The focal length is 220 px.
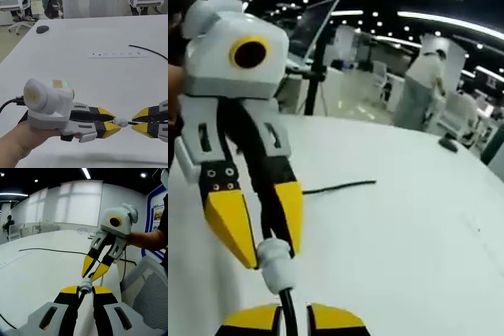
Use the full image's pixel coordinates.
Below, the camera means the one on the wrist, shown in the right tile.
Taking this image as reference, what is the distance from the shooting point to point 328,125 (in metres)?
0.650

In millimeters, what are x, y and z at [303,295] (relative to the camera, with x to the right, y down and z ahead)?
(-29, 133, 206)

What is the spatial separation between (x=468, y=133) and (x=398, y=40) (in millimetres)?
4054

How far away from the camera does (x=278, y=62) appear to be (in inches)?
6.04

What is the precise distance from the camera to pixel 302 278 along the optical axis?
22.4 centimetres

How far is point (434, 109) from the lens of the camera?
3.250 meters

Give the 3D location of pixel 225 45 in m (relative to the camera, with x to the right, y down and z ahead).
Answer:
(-0.066, -0.084, 0.119)

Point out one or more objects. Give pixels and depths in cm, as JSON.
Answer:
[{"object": "gland", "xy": [275, 265], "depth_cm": 10.9}]

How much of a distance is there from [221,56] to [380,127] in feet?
2.316

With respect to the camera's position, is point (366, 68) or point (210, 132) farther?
point (366, 68)

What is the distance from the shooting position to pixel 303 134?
54.6 cm

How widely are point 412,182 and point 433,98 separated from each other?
3.263 metres

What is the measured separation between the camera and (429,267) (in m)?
0.292

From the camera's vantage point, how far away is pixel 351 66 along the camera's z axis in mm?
5235

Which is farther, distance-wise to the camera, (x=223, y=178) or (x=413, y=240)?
(x=413, y=240)

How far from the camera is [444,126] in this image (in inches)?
118.11

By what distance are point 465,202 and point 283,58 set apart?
54.4cm

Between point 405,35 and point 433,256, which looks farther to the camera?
point 405,35
